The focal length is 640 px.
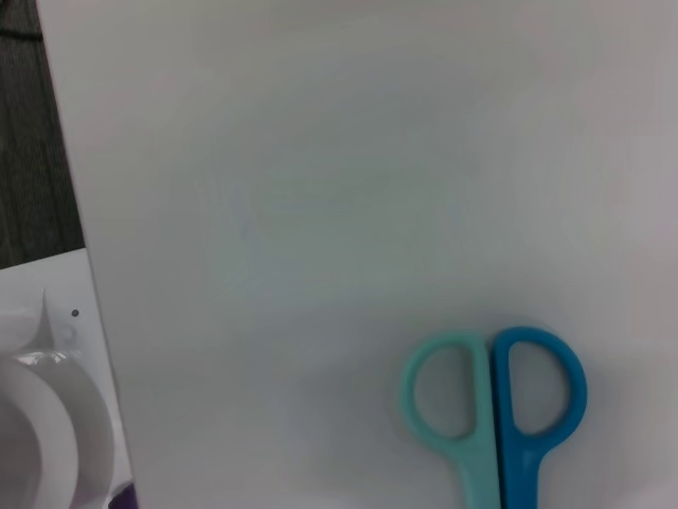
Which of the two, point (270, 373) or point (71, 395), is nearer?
point (270, 373)

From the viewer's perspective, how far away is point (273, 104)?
0.20m

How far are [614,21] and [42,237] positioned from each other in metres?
1.08

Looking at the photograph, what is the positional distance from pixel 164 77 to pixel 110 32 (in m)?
0.02

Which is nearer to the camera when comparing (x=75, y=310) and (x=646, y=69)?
(x=646, y=69)

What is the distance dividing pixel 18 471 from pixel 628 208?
22.88 inches

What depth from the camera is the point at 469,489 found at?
181 mm

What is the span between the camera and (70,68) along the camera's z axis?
0.20m

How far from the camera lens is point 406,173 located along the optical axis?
195 mm

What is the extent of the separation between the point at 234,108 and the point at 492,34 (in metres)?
0.08

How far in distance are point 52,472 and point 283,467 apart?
19.12 inches

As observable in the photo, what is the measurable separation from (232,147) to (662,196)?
0.13 meters

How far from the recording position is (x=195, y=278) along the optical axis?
0.19 m

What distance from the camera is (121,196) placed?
7.77 inches

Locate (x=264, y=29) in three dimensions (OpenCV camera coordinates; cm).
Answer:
(-2.6, -7.1, 20.3)

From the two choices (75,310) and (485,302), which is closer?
(485,302)

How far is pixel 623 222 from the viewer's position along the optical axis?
0.19 m

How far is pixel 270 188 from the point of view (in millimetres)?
196

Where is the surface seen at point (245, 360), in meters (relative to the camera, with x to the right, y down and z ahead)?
(-0.030, 0.031, 0.189)

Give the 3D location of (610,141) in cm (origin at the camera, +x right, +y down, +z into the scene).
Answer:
(7.9, -3.4, 19.4)

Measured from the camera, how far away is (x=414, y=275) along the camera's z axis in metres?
0.19
